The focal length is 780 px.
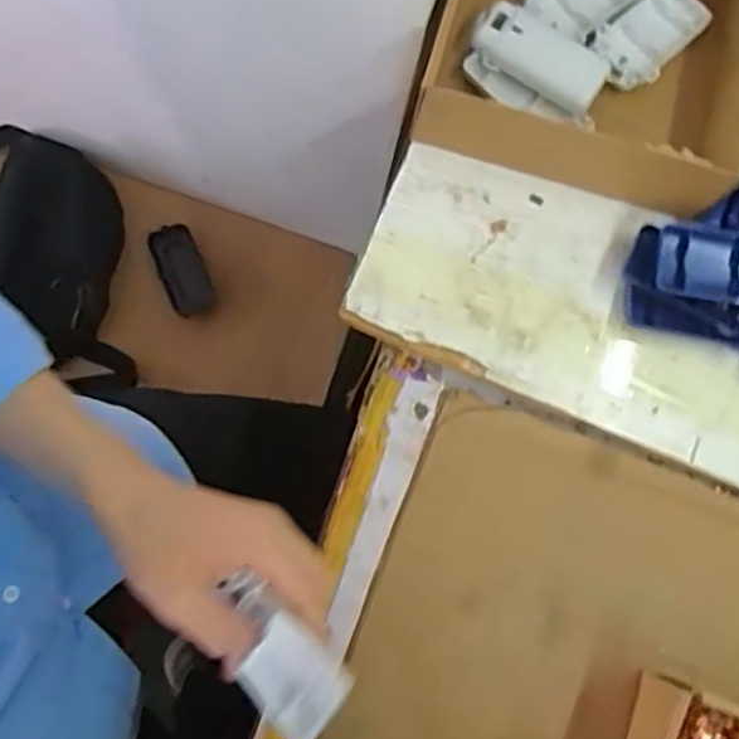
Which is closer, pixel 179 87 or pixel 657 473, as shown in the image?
pixel 657 473

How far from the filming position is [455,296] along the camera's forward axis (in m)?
0.519

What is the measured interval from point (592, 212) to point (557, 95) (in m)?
0.084

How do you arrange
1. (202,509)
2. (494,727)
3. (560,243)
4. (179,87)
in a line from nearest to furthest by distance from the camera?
(202,509)
(494,727)
(560,243)
(179,87)

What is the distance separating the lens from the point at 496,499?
0.509 meters

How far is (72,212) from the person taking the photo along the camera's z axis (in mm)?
922

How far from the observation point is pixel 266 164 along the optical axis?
791mm

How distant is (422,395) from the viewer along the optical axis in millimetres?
530

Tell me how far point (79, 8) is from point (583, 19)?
0.411 m

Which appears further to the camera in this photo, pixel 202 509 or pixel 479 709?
pixel 479 709

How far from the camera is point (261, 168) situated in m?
0.801

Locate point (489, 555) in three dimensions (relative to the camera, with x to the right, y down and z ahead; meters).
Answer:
(0.075, 0.116, 0.502)

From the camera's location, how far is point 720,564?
51.3 centimetres

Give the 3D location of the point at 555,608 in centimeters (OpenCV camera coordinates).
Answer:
(11.3, 14.5, 49.1)

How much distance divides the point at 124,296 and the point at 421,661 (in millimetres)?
590

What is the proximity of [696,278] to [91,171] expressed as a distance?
718 millimetres

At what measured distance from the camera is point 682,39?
56.7cm

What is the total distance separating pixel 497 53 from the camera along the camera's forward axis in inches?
20.90

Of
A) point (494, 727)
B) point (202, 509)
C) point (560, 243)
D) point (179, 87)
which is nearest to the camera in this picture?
point (202, 509)

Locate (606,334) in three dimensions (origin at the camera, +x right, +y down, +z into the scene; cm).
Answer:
(15.7, -2.4, 52.4)

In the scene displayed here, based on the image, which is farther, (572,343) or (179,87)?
(179,87)

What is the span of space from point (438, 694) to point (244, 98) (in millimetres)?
513

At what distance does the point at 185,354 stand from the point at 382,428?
1.497 feet
